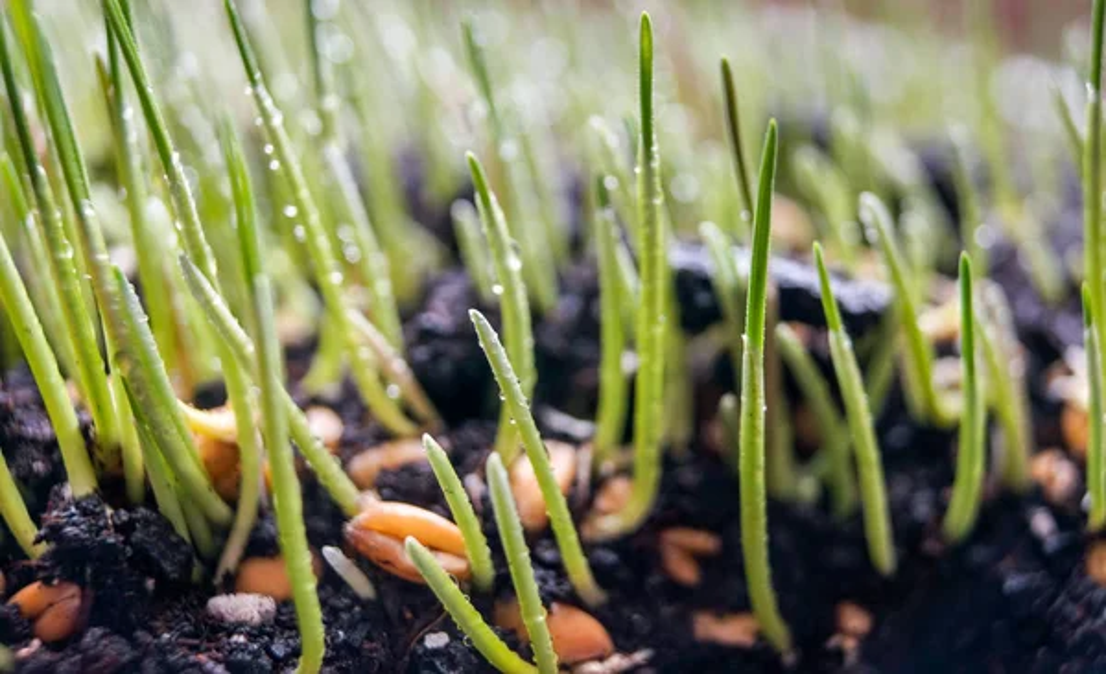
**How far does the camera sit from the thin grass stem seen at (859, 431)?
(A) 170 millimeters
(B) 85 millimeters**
(B)

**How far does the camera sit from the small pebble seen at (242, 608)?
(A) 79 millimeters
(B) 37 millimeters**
(A)

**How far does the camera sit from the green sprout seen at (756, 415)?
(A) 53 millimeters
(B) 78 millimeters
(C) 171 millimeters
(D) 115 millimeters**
(B)

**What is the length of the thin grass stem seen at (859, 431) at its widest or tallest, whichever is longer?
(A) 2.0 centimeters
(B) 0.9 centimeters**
(A)

